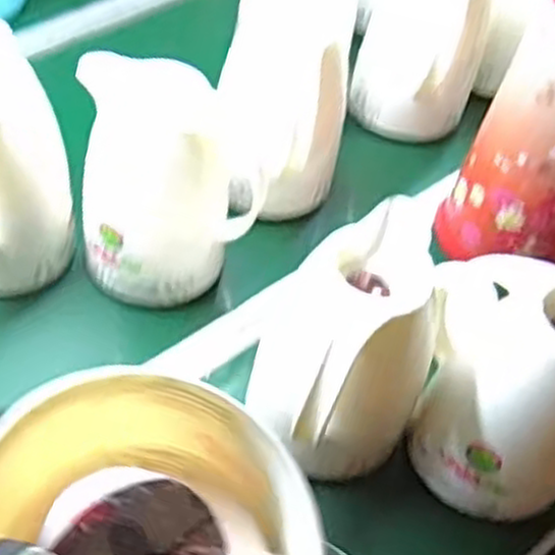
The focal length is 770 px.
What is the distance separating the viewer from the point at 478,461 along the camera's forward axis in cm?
63.2

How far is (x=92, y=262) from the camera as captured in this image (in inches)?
30.00

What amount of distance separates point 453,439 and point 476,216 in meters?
0.302

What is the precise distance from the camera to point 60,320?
769mm

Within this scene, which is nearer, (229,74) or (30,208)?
(30,208)

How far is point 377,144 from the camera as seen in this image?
1.051 m

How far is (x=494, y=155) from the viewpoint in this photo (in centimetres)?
83.1

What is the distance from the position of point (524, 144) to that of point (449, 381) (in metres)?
0.268

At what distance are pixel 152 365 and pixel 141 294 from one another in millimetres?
73

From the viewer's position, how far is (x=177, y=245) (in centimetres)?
73.2

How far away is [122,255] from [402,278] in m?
0.267

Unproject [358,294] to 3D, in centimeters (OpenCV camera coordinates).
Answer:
(5.9, 1.6, 59.0)

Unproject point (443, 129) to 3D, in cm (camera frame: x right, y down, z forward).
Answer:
(20.1, -17.4, 104.2)

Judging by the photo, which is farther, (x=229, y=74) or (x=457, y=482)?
(x=229, y=74)

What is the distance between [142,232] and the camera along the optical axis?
711 millimetres

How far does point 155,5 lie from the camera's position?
1.144 meters

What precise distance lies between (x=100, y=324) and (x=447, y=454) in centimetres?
36.3

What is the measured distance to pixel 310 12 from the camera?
975 mm

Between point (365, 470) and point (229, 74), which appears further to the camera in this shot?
point (229, 74)

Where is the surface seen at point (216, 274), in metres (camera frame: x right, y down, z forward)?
(-0.065, 0.000, 0.807)

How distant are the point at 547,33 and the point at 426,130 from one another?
9.81 inches
